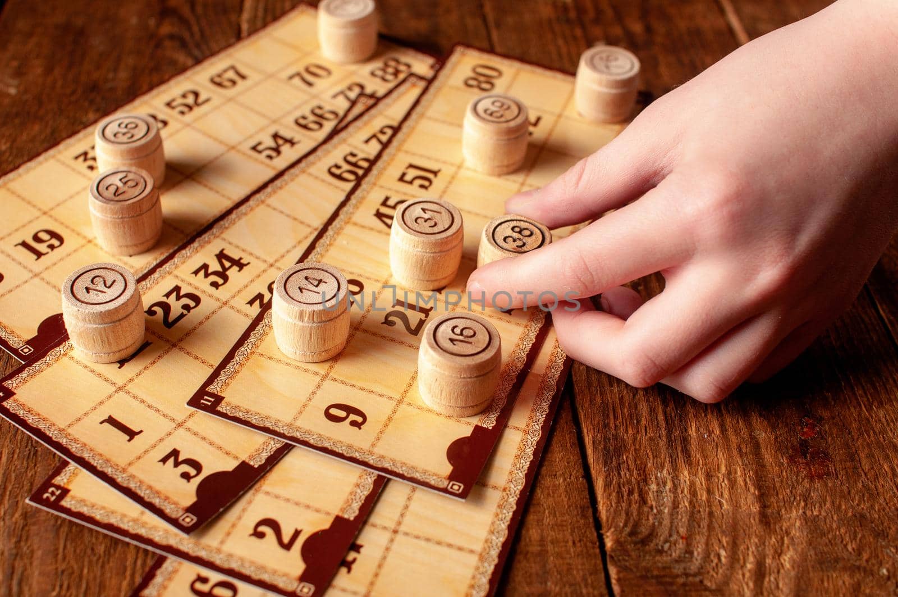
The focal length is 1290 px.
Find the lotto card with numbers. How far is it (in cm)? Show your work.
Location: (398, 317)
Endpoints: (322, 450), (531, 65)
Apparent size = sqrt((531 - 322)^2 + (450 - 65)^2) = 438 px
Real size: about 15.0 cm
Depth = focal length * real size / apparent size = 1290 * 15.0 / 438 = 44.2 cm
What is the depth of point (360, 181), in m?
0.50
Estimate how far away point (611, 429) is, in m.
0.41
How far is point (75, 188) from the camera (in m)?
0.49
